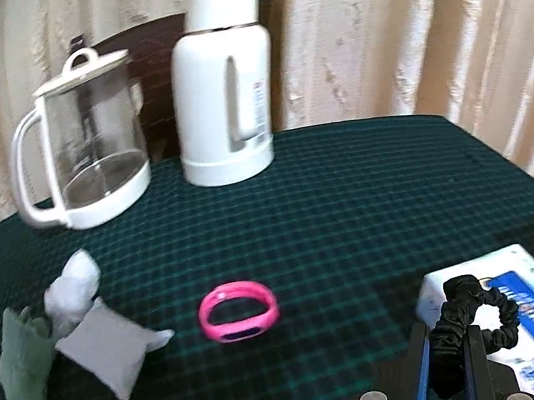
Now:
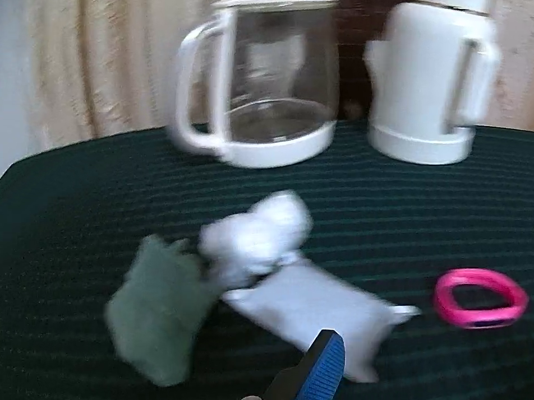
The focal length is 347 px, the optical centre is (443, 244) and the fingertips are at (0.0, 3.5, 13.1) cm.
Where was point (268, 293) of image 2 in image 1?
[74, 339]
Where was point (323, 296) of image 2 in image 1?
[107, 335]
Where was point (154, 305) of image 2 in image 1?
[16, 364]
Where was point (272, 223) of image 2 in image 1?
[74, 279]
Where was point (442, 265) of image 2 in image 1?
[214, 284]
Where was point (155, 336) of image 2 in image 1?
[19, 387]
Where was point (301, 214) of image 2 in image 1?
[91, 267]
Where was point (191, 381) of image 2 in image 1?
out of view
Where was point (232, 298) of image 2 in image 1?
[58, 347]
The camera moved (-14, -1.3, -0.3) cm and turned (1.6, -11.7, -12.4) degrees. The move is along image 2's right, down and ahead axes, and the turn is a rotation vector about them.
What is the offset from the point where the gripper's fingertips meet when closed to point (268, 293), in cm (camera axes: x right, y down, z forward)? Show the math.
Same point in image 1: (74, 339)
Lens distortion: too large to triangulate
Estimated depth ≈ 18.7 cm
Right of the camera ≈ -10.5 cm
Down from the camera ≈ 2.9 cm
From the fingertips = (right, down, depth) − fingertips = (-10.5, 2.9, 18.7) − (0.0, 3.5, 13.1) = (-10.5, -0.6, 5.6) cm
Between the fingers? no
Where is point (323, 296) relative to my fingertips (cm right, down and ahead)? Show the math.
Same point in image 1: (107, 335)
Lens distortion: too large to triangulate
Estimated depth ≈ 19.5 cm
Right of the camera ≈ -7.1 cm
Down from the camera ≈ 3.1 cm
From the fingertips = (right, down, depth) − fingertips = (-7.1, 3.1, 19.5) − (0.0, 3.5, 13.1) = (-7.1, -0.4, 6.4) cm
Between the fingers? no
